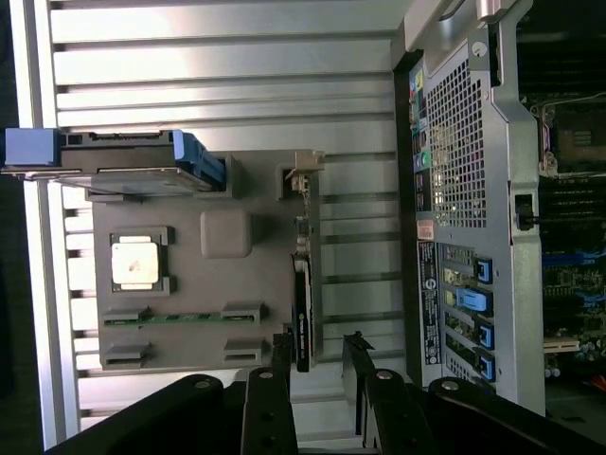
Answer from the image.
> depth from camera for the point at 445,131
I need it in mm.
Depth: 279 mm.
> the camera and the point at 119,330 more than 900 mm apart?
no
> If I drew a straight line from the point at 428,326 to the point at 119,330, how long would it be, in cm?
Somewhere around 29.7 cm.
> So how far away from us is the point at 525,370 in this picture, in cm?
20.5 cm, roughly.
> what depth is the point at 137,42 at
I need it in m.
It's 0.360 m away.
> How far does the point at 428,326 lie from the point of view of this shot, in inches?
That's 14.1 in.
